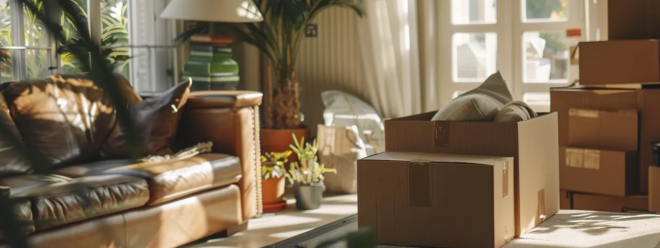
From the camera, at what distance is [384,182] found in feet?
5.41

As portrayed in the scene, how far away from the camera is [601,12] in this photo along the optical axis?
3.79 meters

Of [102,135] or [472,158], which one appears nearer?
[472,158]

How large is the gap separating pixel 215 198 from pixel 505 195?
7.70 ft

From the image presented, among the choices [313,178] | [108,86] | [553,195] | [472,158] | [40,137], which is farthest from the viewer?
[313,178]

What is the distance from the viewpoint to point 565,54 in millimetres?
5243

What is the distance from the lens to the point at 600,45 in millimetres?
3558

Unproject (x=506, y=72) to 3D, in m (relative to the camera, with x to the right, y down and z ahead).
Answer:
(1.28, -0.37, 5.45)

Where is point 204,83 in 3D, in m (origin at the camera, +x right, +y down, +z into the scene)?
(-0.78, -0.25, 4.78)

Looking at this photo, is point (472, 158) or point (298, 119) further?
point (298, 119)

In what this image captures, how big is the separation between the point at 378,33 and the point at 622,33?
85.8 inches

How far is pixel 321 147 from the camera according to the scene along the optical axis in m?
5.26

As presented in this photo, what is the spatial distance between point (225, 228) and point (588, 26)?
2578mm

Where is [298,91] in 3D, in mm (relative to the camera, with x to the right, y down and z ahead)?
(-217, -227, 5328)

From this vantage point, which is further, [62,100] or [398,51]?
[398,51]

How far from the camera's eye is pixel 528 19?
17.6 ft

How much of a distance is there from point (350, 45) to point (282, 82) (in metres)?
0.77

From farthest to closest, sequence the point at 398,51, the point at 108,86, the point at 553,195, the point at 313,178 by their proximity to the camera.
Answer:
the point at 398,51
the point at 313,178
the point at 553,195
the point at 108,86

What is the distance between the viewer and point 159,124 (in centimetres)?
386

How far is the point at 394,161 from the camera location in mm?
1628

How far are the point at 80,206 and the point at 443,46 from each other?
213 inches

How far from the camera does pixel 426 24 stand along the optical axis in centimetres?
560

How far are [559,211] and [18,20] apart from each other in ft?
5.87
